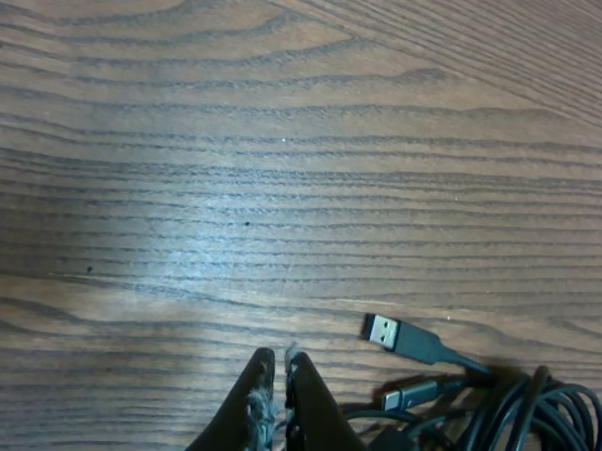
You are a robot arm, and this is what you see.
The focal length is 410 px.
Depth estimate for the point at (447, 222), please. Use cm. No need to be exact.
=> 20 cm.
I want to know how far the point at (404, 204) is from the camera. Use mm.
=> 192 mm.
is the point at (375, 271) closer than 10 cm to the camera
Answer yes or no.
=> No.
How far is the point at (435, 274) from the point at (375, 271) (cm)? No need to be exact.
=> 3 cm.
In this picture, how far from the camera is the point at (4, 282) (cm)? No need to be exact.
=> 12 cm.
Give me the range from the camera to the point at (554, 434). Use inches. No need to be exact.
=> 8 in.
